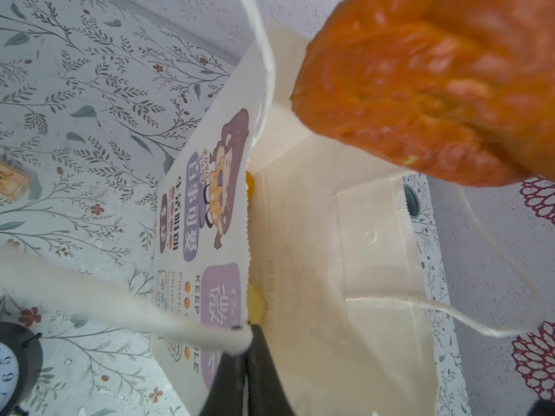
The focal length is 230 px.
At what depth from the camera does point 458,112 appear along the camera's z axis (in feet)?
0.27

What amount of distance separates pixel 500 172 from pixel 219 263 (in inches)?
4.69

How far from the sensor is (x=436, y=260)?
2.337 ft

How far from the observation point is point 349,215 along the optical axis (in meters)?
0.20

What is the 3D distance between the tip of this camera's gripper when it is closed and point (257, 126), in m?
0.08

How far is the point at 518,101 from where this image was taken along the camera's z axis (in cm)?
7.7

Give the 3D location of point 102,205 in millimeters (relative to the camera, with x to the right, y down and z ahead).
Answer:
(-233, -3, 282)

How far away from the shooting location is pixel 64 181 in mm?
264

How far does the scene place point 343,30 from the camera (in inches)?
2.90

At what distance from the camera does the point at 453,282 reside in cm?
75.2

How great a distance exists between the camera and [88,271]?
258mm

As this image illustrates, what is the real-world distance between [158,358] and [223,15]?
540 mm

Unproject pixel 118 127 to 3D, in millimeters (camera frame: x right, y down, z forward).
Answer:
(-236, -113, 317)

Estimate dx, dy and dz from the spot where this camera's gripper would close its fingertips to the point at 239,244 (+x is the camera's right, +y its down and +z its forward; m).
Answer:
(-0.003, -0.036, 0.002)

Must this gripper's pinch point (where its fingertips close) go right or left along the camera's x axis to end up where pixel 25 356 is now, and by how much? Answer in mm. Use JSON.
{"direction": "left", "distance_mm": 221}

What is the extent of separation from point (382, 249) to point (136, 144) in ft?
1.12

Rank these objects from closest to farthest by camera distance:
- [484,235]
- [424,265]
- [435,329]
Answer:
[435,329], [424,265], [484,235]

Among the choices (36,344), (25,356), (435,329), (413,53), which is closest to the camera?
(413,53)

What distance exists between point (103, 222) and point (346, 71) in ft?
1.07

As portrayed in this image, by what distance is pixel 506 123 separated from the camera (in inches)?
3.22

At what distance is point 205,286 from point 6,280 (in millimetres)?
266

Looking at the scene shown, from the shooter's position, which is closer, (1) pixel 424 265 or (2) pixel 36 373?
(2) pixel 36 373

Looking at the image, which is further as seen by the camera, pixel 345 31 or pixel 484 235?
pixel 484 235

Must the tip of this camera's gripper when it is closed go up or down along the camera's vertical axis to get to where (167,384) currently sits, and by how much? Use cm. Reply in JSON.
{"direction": "down", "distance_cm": 15.9}

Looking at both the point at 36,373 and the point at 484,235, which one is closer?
the point at 36,373

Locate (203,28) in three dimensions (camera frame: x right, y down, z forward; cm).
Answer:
(-15.1, -33.9, 45.0)

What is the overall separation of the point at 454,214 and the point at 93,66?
96.1cm
